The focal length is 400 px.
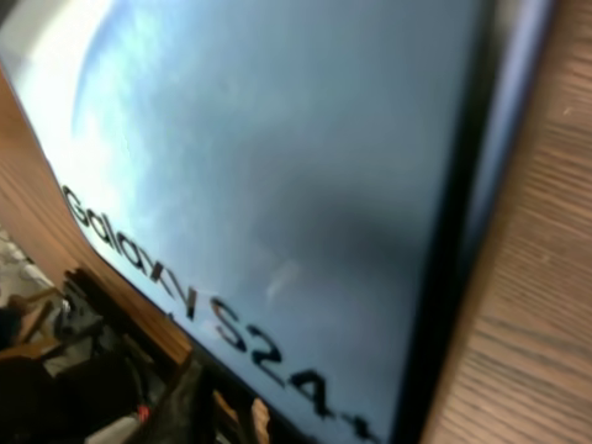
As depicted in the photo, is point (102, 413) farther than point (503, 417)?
Yes

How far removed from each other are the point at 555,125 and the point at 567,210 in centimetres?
4.0

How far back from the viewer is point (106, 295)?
42.9 cm

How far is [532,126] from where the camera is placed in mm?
202

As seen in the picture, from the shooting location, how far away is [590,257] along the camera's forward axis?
198 millimetres

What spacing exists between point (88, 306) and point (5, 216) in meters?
0.28

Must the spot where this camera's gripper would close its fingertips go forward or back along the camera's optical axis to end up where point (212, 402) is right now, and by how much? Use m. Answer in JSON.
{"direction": "back", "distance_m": 0.026}

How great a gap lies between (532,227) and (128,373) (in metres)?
0.33

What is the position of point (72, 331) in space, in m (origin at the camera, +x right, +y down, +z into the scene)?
(-0.247, 0.121, 0.418)

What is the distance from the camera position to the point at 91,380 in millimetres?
322

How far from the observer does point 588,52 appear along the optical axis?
188mm

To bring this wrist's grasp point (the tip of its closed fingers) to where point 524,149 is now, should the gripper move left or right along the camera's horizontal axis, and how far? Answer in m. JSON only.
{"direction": "right", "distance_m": 0.120}

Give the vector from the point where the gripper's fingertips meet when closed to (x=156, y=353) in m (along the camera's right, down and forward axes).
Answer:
(-0.125, 0.092, 0.280)

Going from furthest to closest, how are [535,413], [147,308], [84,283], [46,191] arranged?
[46,191]
[84,283]
[147,308]
[535,413]

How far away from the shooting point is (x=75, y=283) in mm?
433

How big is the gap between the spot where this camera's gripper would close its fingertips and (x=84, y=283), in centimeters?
41.8

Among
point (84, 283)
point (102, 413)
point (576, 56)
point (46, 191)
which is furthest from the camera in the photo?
point (46, 191)

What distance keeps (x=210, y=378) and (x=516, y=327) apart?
7.67 inches

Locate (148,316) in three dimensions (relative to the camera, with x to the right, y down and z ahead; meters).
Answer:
(-0.148, 0.095, 0.388)

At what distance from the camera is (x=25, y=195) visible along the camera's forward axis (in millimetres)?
513

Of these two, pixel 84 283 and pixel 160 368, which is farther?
pixel 84 283

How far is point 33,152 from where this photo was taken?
19.05 inches

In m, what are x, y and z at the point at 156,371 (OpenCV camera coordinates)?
(-0.128, 0.137, 0.354)

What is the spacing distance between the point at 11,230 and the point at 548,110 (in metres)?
0.65

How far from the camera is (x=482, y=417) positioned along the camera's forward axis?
0.761 feet

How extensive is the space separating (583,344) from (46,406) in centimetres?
33.9
